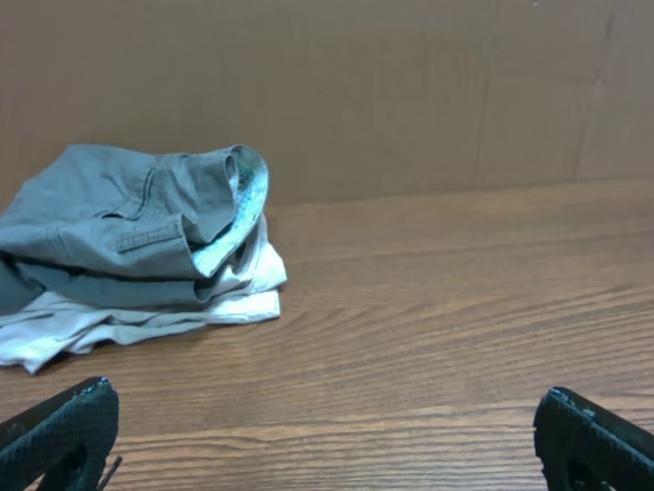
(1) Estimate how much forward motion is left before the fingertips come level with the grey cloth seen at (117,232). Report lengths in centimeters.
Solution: 23.2 centimeters
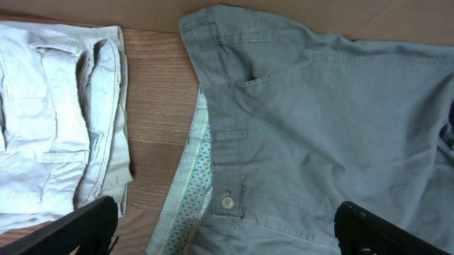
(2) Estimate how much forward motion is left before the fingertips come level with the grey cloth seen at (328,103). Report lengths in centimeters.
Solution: 25.5 centimeters
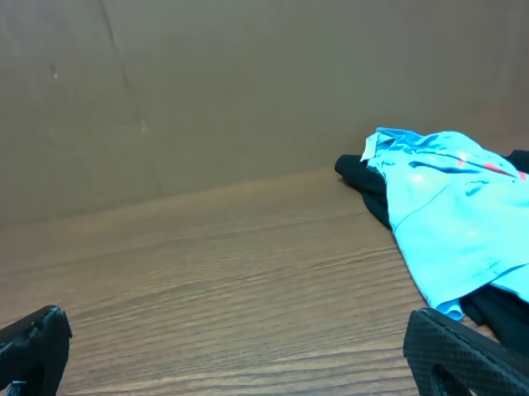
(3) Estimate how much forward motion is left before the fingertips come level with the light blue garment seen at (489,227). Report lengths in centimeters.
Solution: 22.0 centimeters
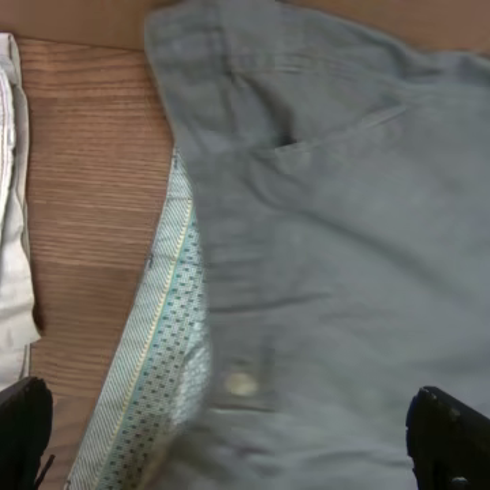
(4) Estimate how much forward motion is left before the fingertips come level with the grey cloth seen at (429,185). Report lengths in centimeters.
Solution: 25.1 centimeters
